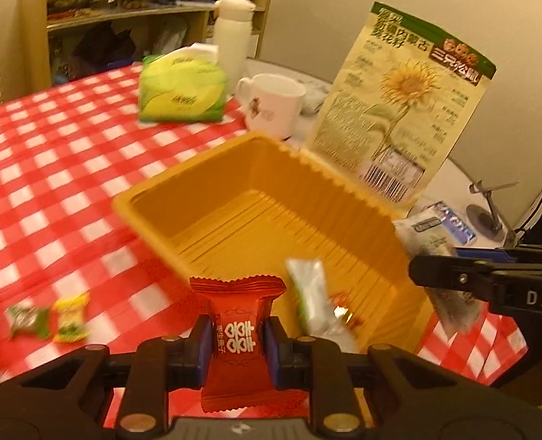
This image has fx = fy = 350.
For the silver-green packet @ (308, 289) and the orange tray @ (240, 187), which is farther from the camera?
a) the orange tray
b) the silver-green packet
a

Find the difference in distance from the camera, the point at (389, 59) versus the small red candy @ (343, 315).
a) 39 millimeters
b) 22 millimeters
c) 125 millimeters
d) 70 millimeters
c

If I'm looking through this camera, how far away is the red candy packet @ (233, 317)?
a) 144 millimeters
b) 86 millimeters
a

In terms of distance to the camera, which is greater: the point at (425, 296) or the point at (438, 30)?
a) the point at (425, 296)
b) the point at (438, 30)
b

Who is nearer to the camera, the point at (121, 89) or the point at (204, 168)?
a) the point at (121, 89)
b) the point at (204, 168)
b

What's farther from the viewpoint: the point at (22, 232) or the point at (508, 410)?
a) the point at (22, 232)
b) the point at (508, 410)
a

